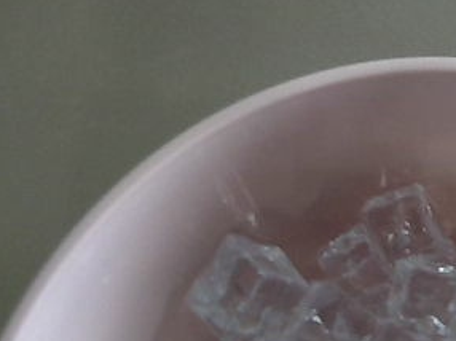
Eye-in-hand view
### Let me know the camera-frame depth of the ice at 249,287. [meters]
About 0.206 m.

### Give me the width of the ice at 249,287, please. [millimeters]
About 26 mm.

